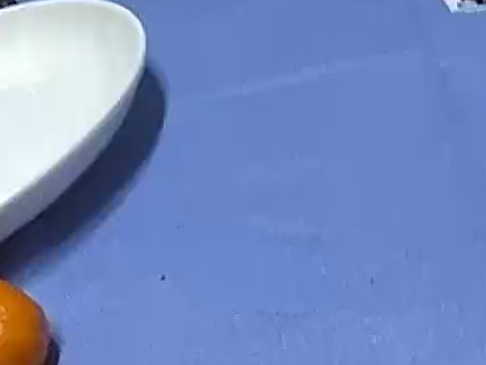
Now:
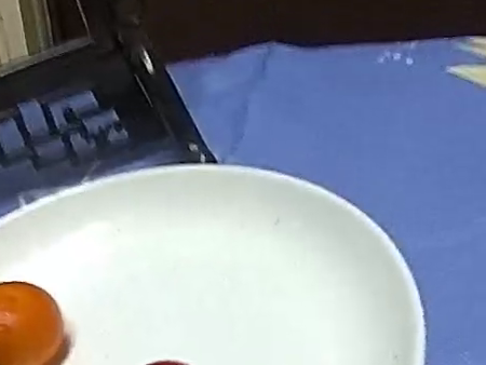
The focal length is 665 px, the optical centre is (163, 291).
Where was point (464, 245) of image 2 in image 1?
[221, 26]
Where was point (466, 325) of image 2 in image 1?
[211, 73]
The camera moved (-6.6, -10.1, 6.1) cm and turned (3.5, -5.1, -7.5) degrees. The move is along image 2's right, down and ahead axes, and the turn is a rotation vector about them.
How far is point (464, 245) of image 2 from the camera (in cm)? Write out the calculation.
Match in image 1: (221, 26)
Lens distortion: too large to triangulate
Depth ≈ 30.6 cm
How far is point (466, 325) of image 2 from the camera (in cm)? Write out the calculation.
Match in image 1: (211, 73)
Lens distortion: too large to triangulate
Depth ≈ 27.0 cm
